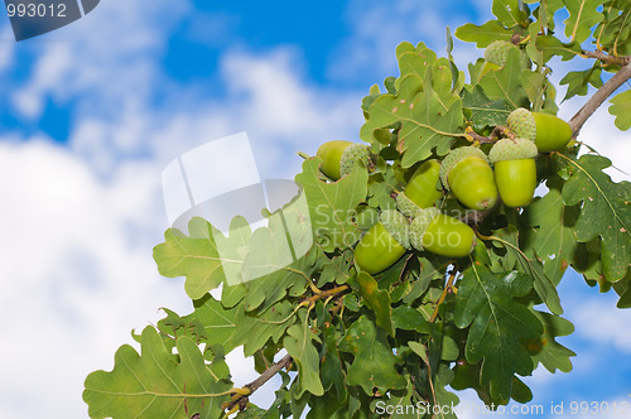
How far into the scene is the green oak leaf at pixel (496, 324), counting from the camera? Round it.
36 cm
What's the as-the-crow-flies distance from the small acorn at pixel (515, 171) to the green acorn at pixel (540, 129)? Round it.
3 cm
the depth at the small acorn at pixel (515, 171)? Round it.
35 cm
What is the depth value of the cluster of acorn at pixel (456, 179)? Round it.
35 cm
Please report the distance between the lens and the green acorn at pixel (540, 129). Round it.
36 cm
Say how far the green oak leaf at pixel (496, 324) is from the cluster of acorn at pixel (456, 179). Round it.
6 cm
